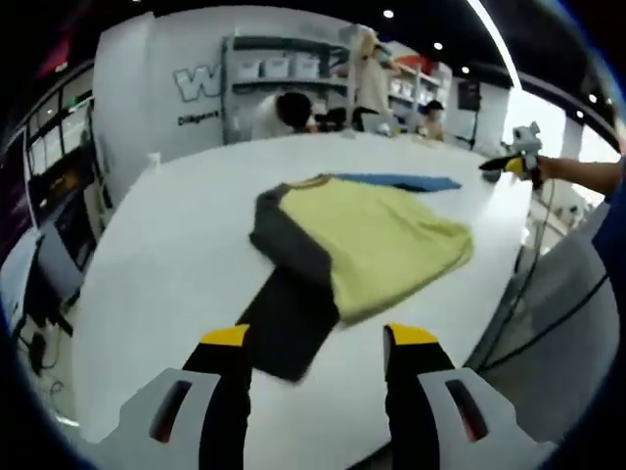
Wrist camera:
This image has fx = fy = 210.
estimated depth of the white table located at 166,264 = 0.259m
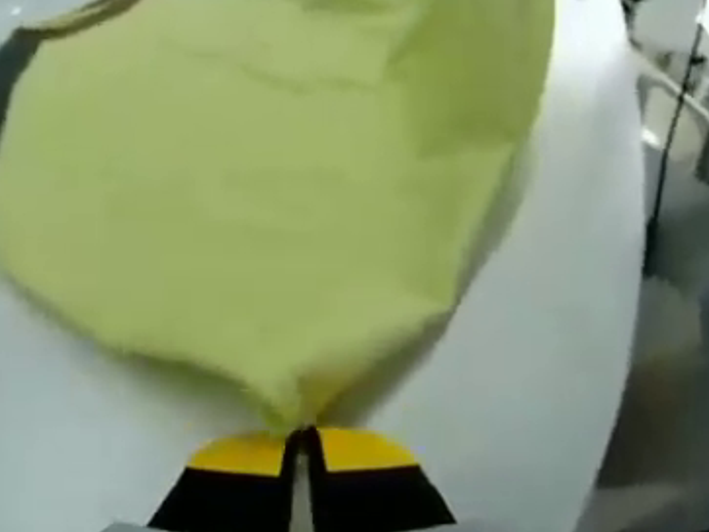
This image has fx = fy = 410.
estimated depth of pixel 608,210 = 0.254m
